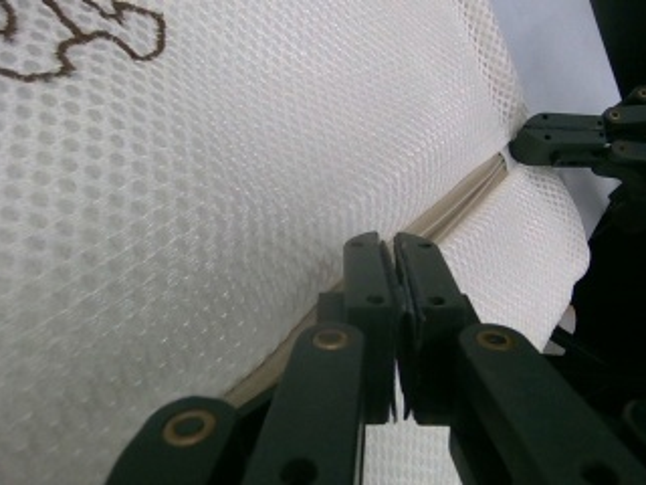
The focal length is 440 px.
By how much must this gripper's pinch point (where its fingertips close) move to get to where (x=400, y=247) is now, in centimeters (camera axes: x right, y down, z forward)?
(0.3, -0.6, -0.8)

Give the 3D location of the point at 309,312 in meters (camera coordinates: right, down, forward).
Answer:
(-0.003, 0.018, 0.115)

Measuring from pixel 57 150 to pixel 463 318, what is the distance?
89mm

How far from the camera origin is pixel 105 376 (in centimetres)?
9.5

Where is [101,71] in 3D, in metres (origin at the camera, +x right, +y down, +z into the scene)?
(-0.050, -0.039, 0.102)

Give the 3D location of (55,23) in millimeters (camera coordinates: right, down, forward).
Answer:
(-58, -47, 97)

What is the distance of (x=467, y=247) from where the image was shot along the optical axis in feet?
0.577

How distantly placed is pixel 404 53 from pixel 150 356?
0.474ft

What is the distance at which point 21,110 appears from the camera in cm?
9.1

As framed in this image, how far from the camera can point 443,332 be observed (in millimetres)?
77

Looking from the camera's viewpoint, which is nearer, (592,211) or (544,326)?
(544,326)

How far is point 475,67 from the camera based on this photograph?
0.678ft

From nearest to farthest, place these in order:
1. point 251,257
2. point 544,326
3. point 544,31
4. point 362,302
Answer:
point 362,302
point 251,257
point 544,326
point 544,31

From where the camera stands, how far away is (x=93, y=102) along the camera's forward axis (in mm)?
100

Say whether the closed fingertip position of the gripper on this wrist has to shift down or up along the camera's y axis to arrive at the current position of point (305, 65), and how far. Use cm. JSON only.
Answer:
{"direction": "up", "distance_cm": 6.4}

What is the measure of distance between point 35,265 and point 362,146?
101 mm

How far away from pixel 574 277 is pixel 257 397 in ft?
0.683

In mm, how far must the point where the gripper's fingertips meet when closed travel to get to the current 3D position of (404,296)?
24

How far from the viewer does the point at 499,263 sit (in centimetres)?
18.7

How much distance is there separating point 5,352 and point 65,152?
4.1 cm

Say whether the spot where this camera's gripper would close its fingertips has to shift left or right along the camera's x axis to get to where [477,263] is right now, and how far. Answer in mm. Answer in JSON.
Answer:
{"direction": "right", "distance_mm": 48}

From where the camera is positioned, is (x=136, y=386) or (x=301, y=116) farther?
(x=301, y=116)

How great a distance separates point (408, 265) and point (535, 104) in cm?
21.0

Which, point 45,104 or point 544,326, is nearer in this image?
point 45,104

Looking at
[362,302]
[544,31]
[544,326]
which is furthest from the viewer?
[544,31]

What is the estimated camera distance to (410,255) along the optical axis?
0.317ft

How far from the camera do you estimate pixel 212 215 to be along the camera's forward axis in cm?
11.4
